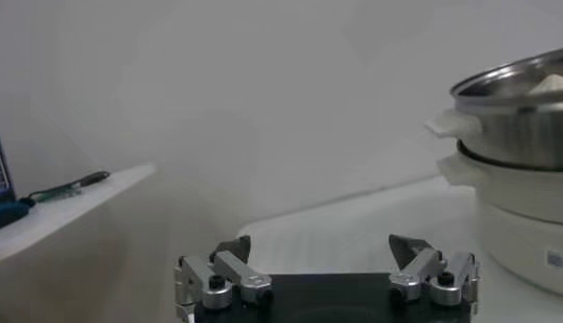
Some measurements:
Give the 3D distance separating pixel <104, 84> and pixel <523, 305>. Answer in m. Around 0.809 m.
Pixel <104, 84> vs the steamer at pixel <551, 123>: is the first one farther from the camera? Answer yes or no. Yes.
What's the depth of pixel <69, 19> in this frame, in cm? Around 71.9 cm.
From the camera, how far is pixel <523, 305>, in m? Around 0.341 m.
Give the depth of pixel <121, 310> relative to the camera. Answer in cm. Around 92.2 cm.
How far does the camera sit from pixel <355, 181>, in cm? Around 75.1 cm.
